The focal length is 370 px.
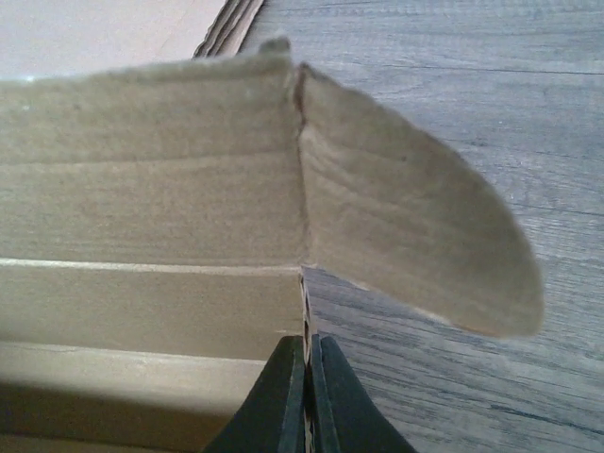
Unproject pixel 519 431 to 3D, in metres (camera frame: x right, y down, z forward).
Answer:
(0.095, 0.089, 0.158)

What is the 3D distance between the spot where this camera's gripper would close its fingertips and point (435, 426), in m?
0.106

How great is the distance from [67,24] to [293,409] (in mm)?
461

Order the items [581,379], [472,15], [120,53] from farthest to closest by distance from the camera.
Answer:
[120,53] > [472,15] > [581,379]

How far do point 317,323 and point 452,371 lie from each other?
69 mm

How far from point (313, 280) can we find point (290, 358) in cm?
12.8

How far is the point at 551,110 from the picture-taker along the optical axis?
0.244 m

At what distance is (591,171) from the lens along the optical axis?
217mm

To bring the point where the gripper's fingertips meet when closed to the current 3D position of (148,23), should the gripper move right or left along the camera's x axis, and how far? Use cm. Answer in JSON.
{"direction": "left", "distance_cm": 14.8}

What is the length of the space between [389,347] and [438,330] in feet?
0.086

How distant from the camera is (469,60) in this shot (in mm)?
280

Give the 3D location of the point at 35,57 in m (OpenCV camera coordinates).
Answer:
(-0.257, -0.164, 0.353)

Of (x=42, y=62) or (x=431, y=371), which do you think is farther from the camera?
(x=42, y=62)

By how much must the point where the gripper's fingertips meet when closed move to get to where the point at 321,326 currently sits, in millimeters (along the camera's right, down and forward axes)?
(10, 18, 98)

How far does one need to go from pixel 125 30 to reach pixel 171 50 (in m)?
0.082

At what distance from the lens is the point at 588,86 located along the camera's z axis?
0.250 m

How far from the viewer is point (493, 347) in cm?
17.6

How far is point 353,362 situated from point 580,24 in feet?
1.020

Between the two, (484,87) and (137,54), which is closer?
(484,87)

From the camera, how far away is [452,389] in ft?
0.557

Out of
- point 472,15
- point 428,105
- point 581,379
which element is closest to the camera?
point 581,379

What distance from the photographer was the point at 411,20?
315mm

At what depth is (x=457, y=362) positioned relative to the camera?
0.175 meters

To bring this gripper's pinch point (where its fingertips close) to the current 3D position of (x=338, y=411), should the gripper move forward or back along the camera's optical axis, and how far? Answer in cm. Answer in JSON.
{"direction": "back", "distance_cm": 3.6}

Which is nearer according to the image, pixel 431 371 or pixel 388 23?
pixel 431 371

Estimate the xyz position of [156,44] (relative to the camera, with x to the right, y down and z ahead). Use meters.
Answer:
(-0.130, -0.164, 0.330)

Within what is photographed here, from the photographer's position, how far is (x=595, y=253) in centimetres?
19.2
